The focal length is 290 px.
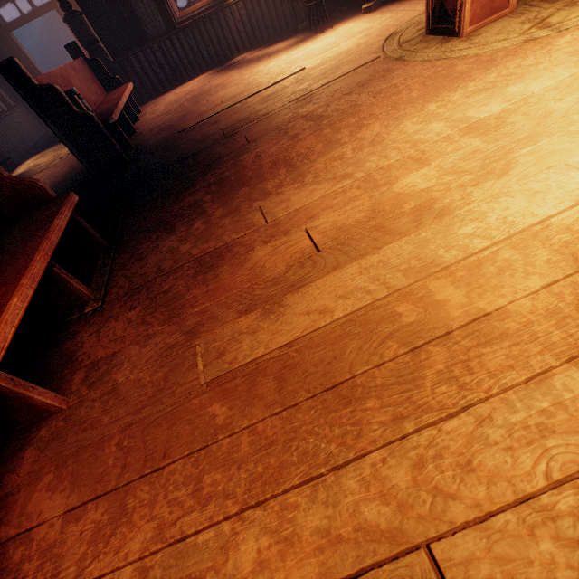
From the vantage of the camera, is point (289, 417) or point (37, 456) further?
point (37, 456)

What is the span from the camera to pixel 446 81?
7.83ft

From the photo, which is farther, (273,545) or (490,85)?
(490,85)

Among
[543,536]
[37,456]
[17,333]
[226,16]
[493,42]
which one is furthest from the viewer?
[226,16]

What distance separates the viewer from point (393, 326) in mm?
1171

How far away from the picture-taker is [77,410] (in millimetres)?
1438

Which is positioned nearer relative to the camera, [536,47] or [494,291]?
[494,291]

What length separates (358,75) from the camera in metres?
3.17

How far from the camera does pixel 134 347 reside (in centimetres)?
159

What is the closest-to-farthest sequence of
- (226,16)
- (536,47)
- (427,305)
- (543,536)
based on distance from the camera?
(543,536)
(427,305)
(536,47)
(226,16)

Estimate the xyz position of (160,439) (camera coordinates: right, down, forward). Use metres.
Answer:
(-0.53, 0.62, 1.19)

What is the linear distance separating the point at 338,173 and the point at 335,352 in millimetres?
1382

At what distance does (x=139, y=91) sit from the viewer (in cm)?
645

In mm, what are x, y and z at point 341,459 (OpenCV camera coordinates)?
(169, 550, 938)

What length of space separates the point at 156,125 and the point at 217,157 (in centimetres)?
274

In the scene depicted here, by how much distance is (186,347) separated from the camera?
1463mm

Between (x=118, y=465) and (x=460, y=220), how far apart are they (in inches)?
72.7

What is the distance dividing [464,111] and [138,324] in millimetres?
2566

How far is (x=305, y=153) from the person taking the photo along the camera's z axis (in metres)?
2.40

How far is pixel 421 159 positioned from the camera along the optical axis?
1.82 m

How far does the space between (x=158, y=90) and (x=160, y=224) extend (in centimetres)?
598

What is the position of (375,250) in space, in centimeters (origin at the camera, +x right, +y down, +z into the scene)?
(44, -20, 146)

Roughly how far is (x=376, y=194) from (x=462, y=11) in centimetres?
251
